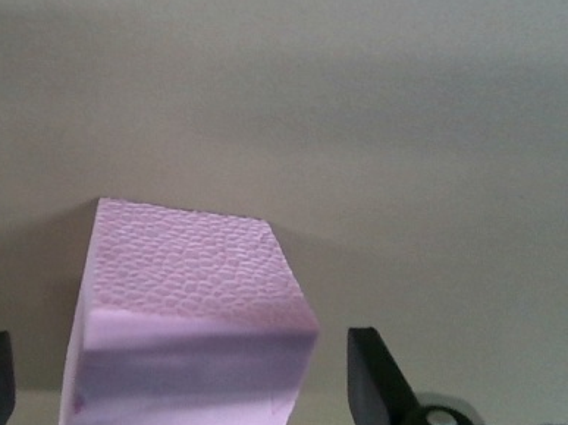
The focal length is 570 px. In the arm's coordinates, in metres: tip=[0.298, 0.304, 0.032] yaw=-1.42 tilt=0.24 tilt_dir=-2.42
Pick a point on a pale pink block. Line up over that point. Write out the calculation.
Pale pink block: pixel (187, 348)
Spot straight below the gripper: (182, 336)
Offset right in the image ≈ 0.000 m
Offset up in the image ≈ 0.018 m (measured in the arm's xy plane; from this camera angle, the point appears below the landing spot)
Image right, in the arm's axes = (cos(yaw), sin(yaw)) = (cos(-1.42), sin(-1.42)) = (0.150, -0.989)
Image up, in the arm's axes = (-sin(yaw), cos(yaw)) = (0.989, 0.150)
Move = offset right × image right + offset up × image up = 0.000 × (0.150, -0.989) + 0.018 × (0.989, 0.150) = (0.018, 0.003) m
Target = tip + move = (0.298, 0.304) + (0.018, 0.003) = (0.316, 0.307) m
Distance to move = √(0.018² + 0.003²) = 0.018 m
Lined up to begin with (within 0.02 m)? 0.018 < 0.02, so yes
